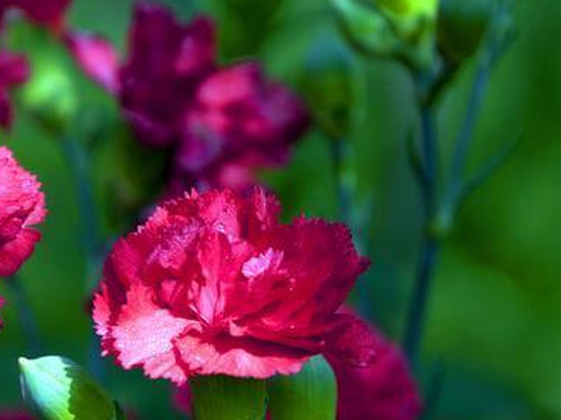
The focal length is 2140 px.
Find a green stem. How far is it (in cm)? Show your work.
Location: (426, 237)
Endpoints: (411, 358), (432, 109)
Apparent size = sqrt((432 - 411)^2 + (358 - 109)^2) = 250 px
Real size ≈ 4.9 cm
Depth = focal length * real size / apparent size = 2140 * 4.9 / 250 = 41.9 cm
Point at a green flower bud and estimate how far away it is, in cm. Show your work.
Location: (331, 87)
Endpoints: (329, 40), (334, 137)
Apparent size = sqrt((334 - 329)^2 + (137 - 40)^2) = 97 px
Real size ≈ 2.0 cm
Depth = focal length * real size / apparent size = 2140 * 2.0 / 97 = 44.1 cm
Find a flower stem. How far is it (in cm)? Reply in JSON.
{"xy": [458, 162], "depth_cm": 42.7}
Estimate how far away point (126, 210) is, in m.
0.44
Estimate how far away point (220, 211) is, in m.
0.34
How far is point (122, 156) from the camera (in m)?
0.43
